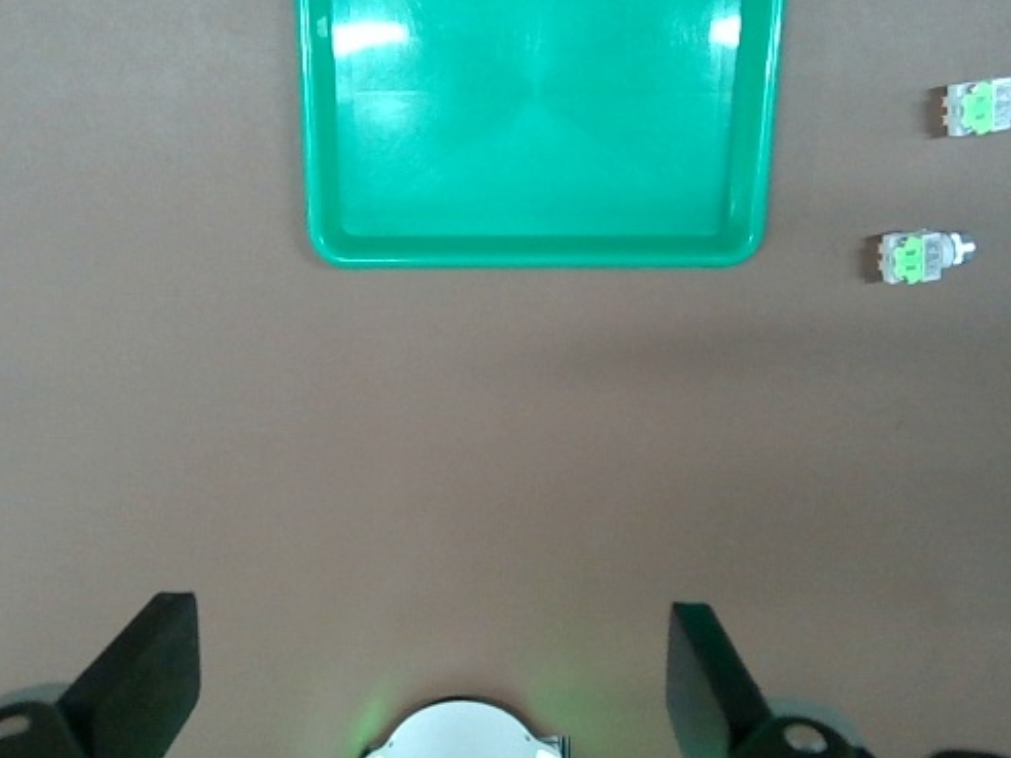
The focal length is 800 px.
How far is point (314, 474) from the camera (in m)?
0.663
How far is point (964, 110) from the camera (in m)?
0.571
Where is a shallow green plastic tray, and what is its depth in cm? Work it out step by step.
Pixel: (544, 71)
Edge pixels: (303, 80), (777, 80)
Span in the image = 777 − 303 = 474 px
True span ≈ 33.4 cm
Depth = focal length × true span / span in the image = 800 × 33.4 / 474 = 56.4 cm
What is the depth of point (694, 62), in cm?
58.0
